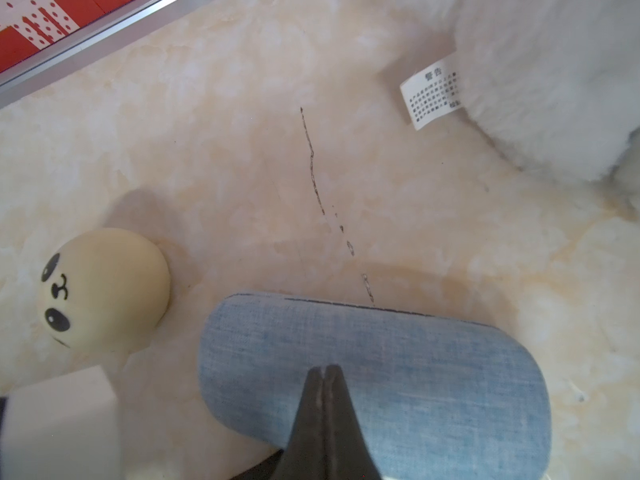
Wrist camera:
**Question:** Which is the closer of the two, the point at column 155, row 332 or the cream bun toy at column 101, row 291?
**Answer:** The cream bun toy at column 101, row 291 is closer to the camera.

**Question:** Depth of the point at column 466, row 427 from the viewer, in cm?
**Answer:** The depth is 9.8 cm.

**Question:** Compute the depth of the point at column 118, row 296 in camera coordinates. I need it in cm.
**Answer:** 15.0 cm or so.

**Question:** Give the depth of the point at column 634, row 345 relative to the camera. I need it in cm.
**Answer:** It's about 12.7 cm away.

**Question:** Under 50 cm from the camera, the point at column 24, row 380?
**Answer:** yes

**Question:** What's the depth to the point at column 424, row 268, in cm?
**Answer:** The depth is 14.8 cm.

